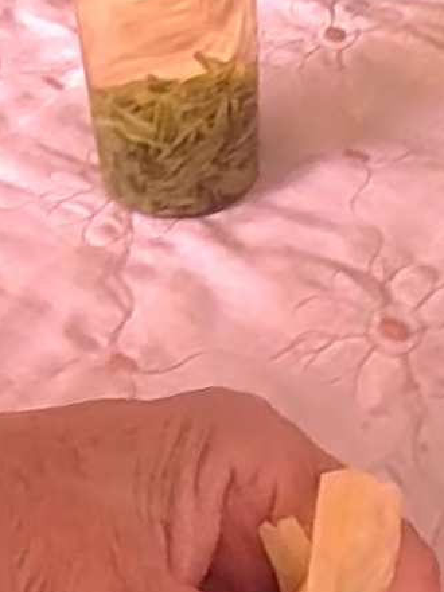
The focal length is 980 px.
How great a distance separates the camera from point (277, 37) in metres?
0.49

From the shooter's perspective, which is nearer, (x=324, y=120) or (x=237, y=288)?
(x=237, y=288)

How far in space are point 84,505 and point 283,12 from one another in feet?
1.27

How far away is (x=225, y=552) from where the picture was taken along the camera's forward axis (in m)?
0.18

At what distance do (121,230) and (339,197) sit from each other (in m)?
0.09

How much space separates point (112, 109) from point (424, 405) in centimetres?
16.8

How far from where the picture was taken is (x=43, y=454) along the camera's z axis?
176 mm

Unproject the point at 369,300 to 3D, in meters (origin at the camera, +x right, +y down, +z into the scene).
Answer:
(0.054, 0.002, 0.365)

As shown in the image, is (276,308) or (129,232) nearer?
(276,308)

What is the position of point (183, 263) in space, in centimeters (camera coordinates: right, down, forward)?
(-1.5, -1.3, 38.3)

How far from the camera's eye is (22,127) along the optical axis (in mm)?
450

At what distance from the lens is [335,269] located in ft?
1.23

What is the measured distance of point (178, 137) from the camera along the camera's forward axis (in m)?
0.38

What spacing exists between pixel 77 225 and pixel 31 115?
0.08 m

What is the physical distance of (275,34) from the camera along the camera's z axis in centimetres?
49.2

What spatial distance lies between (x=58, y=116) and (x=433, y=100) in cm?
17.4

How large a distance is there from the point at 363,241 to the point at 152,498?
0.23m

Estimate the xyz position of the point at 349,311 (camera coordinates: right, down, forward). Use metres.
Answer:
(0.046, 0.005, 0.360)

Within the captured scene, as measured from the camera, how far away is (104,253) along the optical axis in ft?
1.28

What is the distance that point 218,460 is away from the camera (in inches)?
7.06
